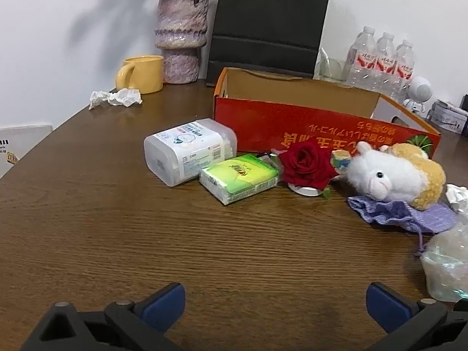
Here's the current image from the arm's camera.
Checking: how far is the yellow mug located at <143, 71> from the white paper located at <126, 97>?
About 0.086 m
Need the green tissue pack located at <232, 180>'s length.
About 0.071 m
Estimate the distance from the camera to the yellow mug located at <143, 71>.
About 0.501 m
